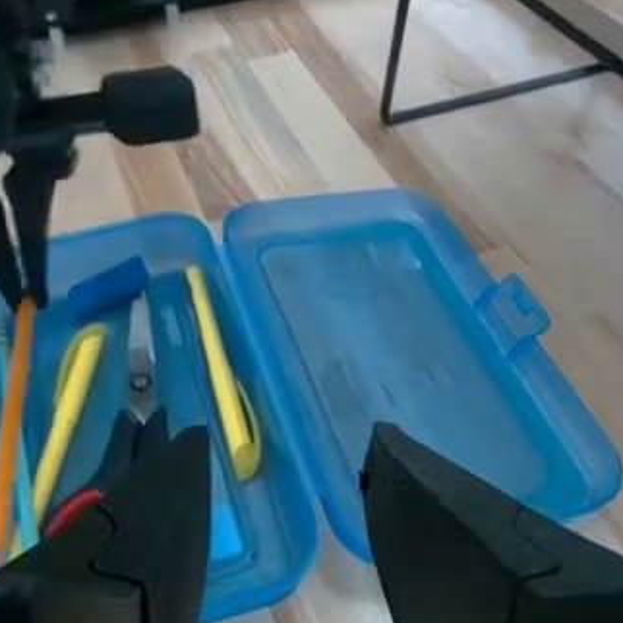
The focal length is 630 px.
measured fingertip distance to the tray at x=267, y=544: 18.8 cm
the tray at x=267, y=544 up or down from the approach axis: down
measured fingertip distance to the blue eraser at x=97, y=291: 27.6 cm
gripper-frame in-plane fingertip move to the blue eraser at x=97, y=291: 8.8 cm left / 4.4 cm down
